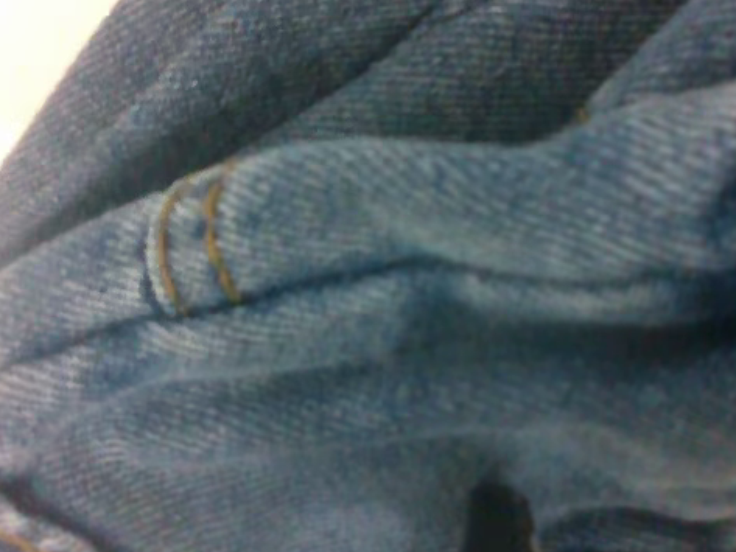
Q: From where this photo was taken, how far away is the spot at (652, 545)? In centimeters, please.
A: I'd say 11.7 cm.
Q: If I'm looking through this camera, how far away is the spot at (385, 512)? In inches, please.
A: Close to 5.0 in.
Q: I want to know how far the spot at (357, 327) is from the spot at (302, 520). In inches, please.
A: Roughly 1.3 in.
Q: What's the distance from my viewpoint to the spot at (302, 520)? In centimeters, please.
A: It's roughly 13.0 cm from the lens.
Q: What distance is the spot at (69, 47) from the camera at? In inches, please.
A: It's about 6.6 in away.
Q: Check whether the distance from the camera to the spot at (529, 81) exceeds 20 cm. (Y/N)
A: N
